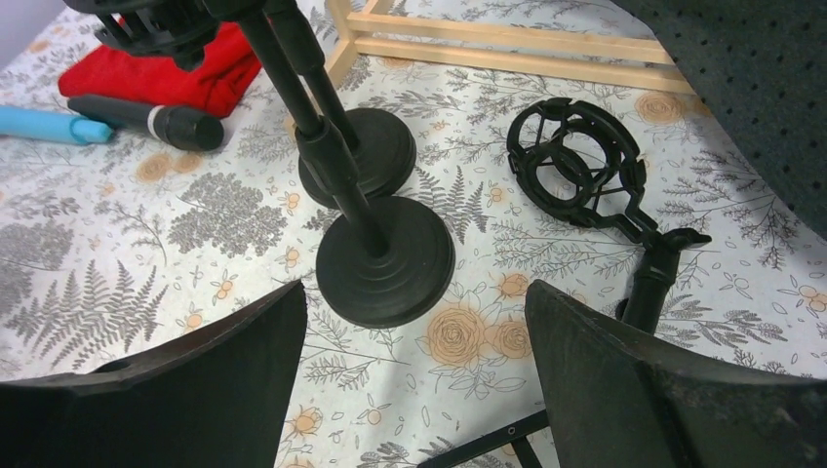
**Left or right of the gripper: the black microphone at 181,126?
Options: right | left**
left

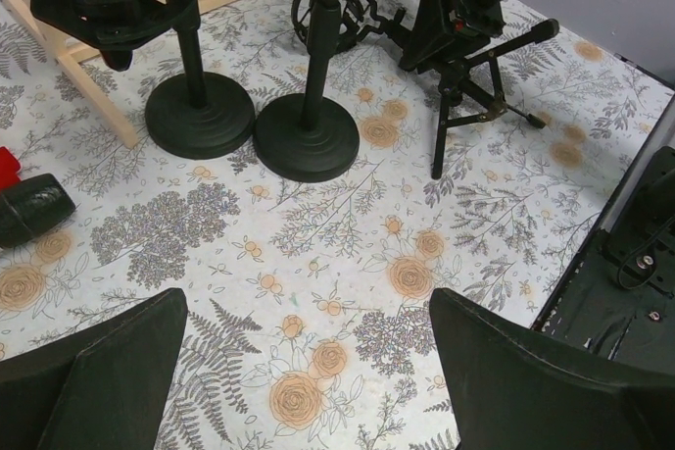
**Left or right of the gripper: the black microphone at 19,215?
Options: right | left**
left

